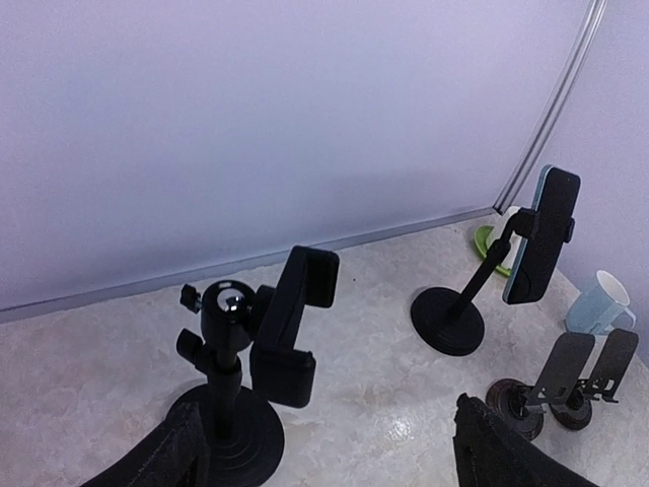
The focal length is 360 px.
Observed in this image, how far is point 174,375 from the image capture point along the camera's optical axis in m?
0.327

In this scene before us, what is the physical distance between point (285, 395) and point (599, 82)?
84.5 cm

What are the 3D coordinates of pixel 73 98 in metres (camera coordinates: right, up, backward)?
(-0.222, 0.128, -0.244)

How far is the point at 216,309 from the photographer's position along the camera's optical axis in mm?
158

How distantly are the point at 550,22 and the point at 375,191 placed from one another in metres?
0.470

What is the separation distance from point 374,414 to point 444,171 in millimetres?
441

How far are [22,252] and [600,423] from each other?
0.800 metres

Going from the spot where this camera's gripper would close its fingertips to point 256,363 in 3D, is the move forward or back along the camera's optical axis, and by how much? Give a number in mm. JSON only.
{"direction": "forward", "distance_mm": 37}

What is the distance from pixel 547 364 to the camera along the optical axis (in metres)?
0.316

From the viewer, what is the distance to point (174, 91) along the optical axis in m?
0.296

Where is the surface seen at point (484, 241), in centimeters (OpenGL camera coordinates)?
(30.6, 0.4, -64.8)

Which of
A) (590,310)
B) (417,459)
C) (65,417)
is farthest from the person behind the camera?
(590,310)

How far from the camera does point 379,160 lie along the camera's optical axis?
1.669 ft

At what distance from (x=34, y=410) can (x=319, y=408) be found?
0.974 feet

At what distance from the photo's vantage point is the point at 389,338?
0.435 m

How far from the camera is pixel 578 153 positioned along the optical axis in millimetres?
647

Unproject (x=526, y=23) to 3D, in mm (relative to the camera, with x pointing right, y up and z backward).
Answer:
(336, 368, -455)

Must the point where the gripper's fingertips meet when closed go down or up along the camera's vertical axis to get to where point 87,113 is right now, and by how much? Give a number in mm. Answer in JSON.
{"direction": "up", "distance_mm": 169}

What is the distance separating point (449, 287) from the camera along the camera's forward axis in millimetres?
537

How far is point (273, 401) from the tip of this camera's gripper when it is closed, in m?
0.054

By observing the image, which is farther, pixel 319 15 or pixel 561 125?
pixel 561 125

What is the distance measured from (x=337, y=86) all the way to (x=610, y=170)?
0.633 m

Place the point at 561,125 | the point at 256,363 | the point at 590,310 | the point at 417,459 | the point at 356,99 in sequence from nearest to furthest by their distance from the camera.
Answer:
the point at 256,363, the point at 417,459, the point at 356,99, the point at 590,310, the point at 561,125

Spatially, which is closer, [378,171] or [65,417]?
[65,417]

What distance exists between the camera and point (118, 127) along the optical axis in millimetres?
287

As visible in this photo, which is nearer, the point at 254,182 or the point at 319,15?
the point at 319,15

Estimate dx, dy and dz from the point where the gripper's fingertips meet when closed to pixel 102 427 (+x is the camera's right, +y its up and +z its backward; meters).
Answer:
(-0.210, -0.121, -0.166)
